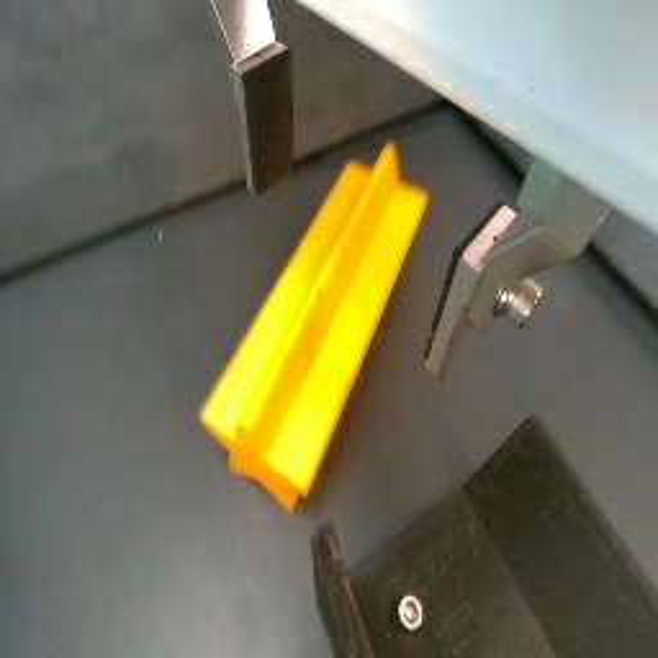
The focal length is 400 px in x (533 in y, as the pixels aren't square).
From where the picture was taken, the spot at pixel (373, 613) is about 163 millimetres away.
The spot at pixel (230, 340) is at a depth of 233 millimetres.
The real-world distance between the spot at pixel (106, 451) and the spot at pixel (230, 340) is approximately 76 millimetres.
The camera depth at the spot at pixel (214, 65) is 270 millimetres.
